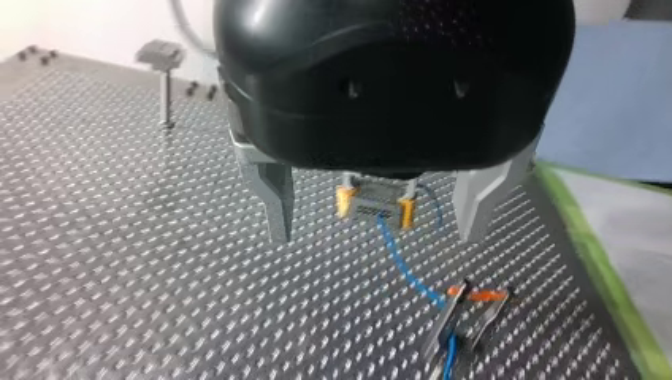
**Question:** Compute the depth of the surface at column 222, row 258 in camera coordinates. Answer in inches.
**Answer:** 18.3 in

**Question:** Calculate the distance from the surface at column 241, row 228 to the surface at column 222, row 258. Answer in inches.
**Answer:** 2.0 in

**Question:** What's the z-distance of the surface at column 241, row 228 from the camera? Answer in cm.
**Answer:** 50.6 cm

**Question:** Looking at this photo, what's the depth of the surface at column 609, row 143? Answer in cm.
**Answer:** 88.6 cm

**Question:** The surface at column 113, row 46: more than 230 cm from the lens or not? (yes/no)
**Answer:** no

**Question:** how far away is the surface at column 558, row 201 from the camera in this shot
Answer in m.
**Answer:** 0.722 m

